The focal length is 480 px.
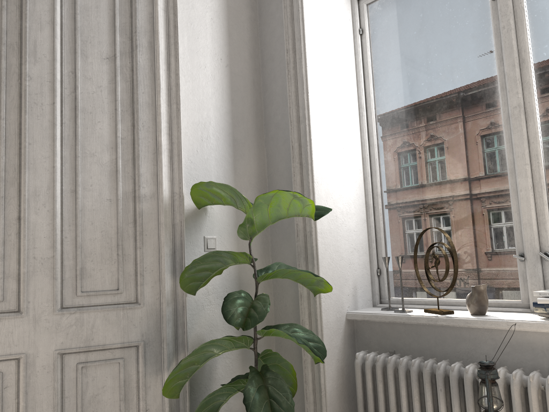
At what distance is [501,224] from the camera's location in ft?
7.66

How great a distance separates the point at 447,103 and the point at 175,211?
5.08ft

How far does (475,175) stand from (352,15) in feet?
4.26

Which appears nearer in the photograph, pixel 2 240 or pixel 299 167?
pixel 2 240

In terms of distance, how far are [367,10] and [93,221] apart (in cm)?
206

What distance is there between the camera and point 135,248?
2259 mm

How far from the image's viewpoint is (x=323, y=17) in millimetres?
2773

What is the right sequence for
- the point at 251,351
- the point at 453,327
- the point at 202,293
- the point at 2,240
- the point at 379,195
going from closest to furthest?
the point at 2,240, the point at 453,327, the point at 202,293, the point at 251,351, the point at 379,195

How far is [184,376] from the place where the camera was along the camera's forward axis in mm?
2043

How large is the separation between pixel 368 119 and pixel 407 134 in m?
0.28

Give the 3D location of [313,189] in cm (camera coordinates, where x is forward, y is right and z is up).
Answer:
(255, 21, 11)

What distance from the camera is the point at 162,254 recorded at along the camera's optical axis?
2268mm

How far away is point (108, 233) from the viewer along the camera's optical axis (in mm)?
2227

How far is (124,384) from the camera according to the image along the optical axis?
7.10 ft

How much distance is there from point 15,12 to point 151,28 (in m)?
0.61

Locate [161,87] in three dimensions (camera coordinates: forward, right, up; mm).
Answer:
(2368, -562, 612)

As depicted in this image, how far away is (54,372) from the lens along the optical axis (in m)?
2.06

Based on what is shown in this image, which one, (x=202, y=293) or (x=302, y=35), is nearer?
(x=202, y=293)

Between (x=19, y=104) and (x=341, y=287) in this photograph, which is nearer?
(x=19, y=104)

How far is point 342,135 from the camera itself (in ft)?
9.11

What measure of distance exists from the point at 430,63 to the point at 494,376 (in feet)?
5.63

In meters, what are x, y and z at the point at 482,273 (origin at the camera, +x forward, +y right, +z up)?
(2.39, 1.04, -0.32)

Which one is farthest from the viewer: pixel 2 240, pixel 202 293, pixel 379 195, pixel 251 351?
pixel 379 195
